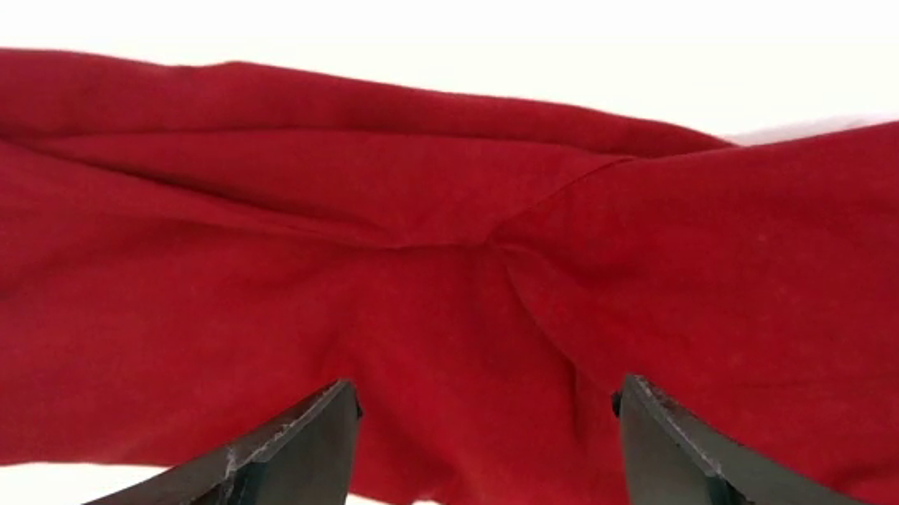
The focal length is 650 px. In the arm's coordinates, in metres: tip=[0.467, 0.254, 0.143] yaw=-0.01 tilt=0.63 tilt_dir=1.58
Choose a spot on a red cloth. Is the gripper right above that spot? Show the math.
Red cloth: at (475, 303)
Going straight down, the gripper lands at: (501, 288)
Offset right in the picture: about -0.010 m
Offset up in the picture: about -0.006 m
Picture right, in the arm's axes = (cos(yaw), sin(yaw)) = (cos(-0.01), sin(-0.01)) = (1.000, -0.010)
Picture up, in the arm's axes = (-sin(yaw), cos(yaw)) = (0.010, 1.000)
Move = offset right * picture right + offset up * picture up = -0.010 * (1.000, -0.010) + (-0.006) * (0.010, 1.000) = (-0.010, -0.006) m
Goal = tip + move = (0.467, 0.254) + (-0.010, -0.006) = (0.457, 0.248) m
Length of the move = sqrt((-0.010)^2 + (-0.006)^2) = 0.012 m
Lined up (within 0.02 m)? 0.012 < 0.02, so yes
